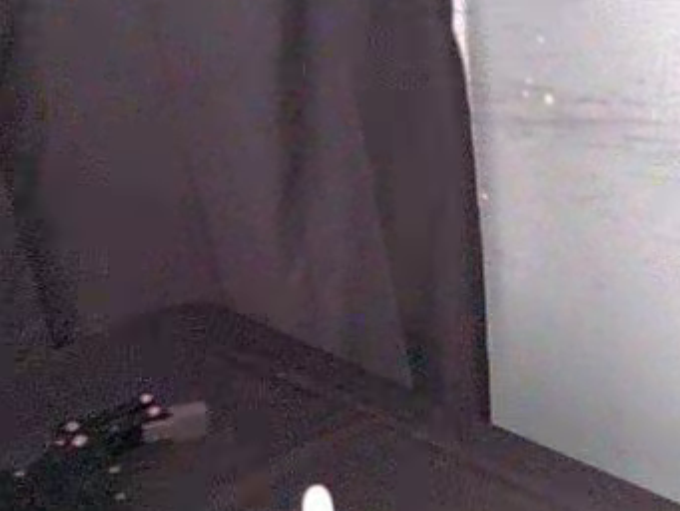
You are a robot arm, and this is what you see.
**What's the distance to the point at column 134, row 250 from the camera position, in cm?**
84 cm

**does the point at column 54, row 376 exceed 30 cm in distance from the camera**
yes

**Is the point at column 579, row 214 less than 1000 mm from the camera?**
yes

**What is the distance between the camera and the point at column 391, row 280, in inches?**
37 in

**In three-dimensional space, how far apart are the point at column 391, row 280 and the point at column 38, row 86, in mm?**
453 mm

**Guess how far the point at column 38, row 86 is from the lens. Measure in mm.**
732 mm

